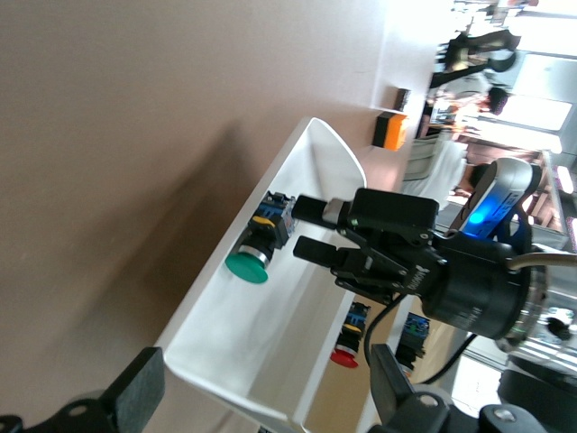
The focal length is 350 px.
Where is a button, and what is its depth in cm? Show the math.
Pixel: (258, 247)
Edge pixels: (241, 279), (285, 194)
Apparent span = √((285 - 241)² + (279 - 194)²) = 96 px
True span ≈ 8.4 cm
Depth = focal length · true span / apparent span = 350 · 8.4 / 96 = 30.6 cm
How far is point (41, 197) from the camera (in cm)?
21.9
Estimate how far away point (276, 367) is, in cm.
42.2
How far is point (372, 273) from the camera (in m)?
0.327
